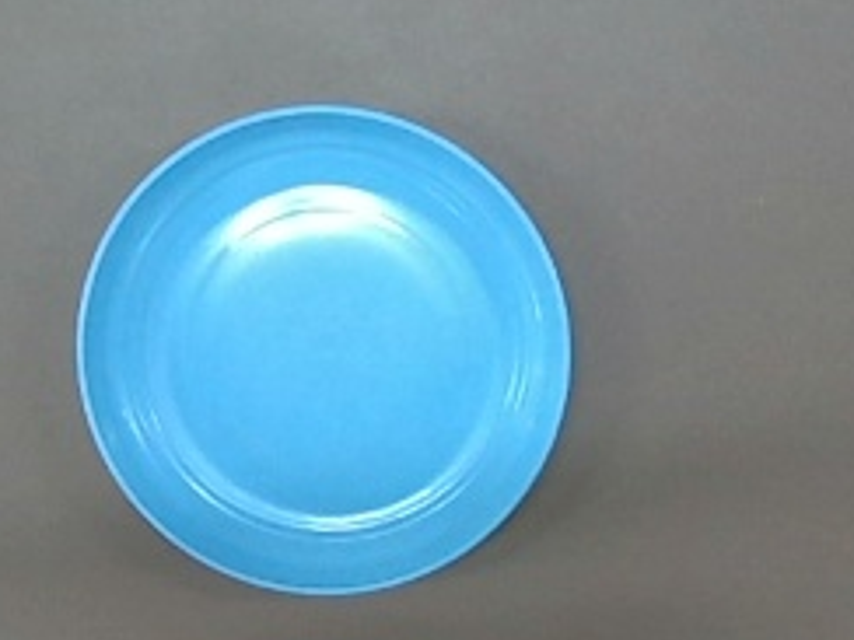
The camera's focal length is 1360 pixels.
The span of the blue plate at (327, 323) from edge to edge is 19.7 centimeters.
